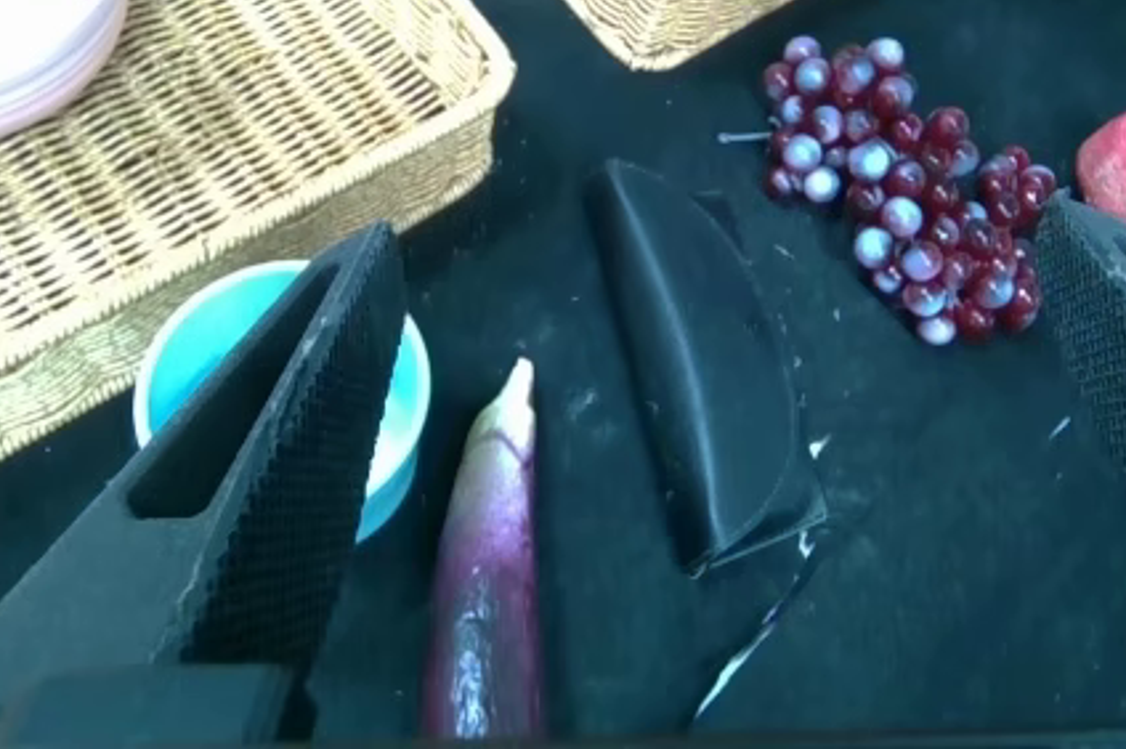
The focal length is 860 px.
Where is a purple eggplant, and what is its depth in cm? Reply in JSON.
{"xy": [487, 652], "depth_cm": 27.7}
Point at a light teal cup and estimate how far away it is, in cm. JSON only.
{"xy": [208, 325], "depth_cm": 25.3}
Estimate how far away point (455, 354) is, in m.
0.36
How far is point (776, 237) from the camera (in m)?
0.43
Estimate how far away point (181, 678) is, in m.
0.06
